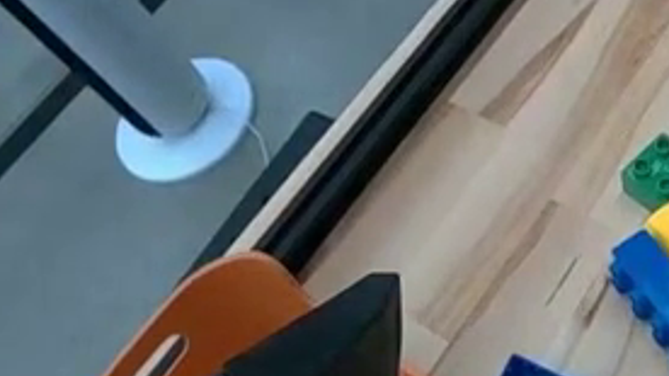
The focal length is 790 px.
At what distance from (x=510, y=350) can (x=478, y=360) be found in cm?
1.6

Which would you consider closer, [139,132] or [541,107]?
[541,107]

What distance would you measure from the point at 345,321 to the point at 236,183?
5.056 ft

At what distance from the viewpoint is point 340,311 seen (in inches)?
3.66

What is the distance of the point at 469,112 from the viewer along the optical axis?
17.62 inches

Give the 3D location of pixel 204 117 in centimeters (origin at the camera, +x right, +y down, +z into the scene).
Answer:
(-25.1, -14.4, 169.2)

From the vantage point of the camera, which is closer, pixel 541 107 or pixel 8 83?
pixel 541 107

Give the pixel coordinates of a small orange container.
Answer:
(224,343)

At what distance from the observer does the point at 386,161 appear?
45.2 cm

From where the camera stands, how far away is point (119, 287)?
5.257 feet

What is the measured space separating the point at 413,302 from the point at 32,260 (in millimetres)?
1457

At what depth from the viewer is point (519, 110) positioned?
1.430 ft

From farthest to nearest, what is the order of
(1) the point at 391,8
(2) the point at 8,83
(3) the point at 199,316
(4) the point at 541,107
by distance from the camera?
(2) the point at 8,83 → (1) the point at 391,8 → (4) the point at 541,107 → (3) the point at 199,316

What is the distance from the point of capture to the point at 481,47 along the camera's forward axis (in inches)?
18.39

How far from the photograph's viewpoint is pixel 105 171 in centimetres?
176.8

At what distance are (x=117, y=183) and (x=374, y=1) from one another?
0.653m

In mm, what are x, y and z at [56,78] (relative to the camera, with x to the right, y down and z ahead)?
(-616, -251, 1970)

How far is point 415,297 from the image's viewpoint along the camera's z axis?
405 mm
